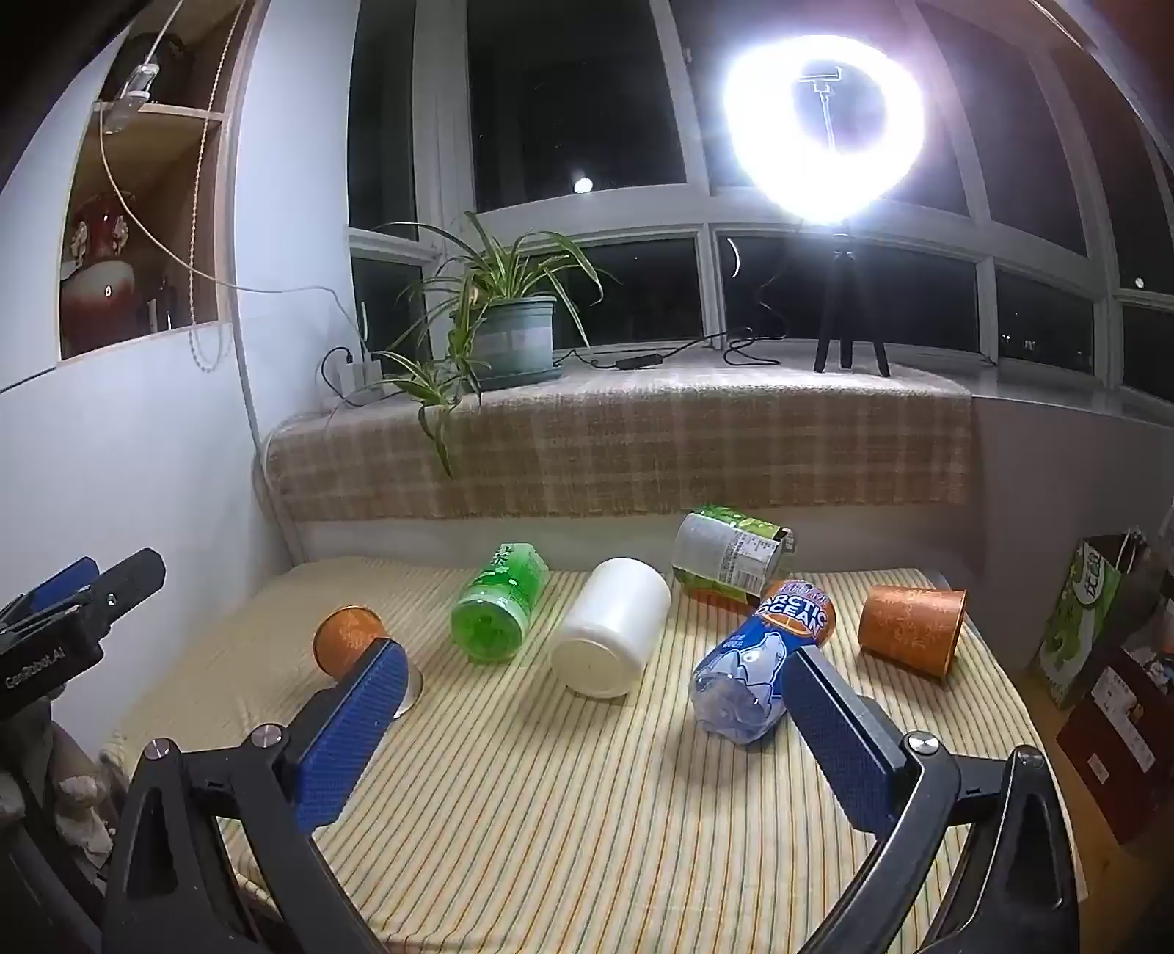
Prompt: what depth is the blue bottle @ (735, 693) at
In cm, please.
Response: ~24.9 centimeters

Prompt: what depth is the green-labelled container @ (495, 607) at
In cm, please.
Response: ~35.3 centimeters

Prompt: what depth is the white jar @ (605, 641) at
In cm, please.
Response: ~29.8 centimeters

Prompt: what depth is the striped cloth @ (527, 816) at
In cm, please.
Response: ~22.9 centimeters

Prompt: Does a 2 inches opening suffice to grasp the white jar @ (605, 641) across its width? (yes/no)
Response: no

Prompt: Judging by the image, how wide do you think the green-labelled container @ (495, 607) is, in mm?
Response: ~59 millimeters

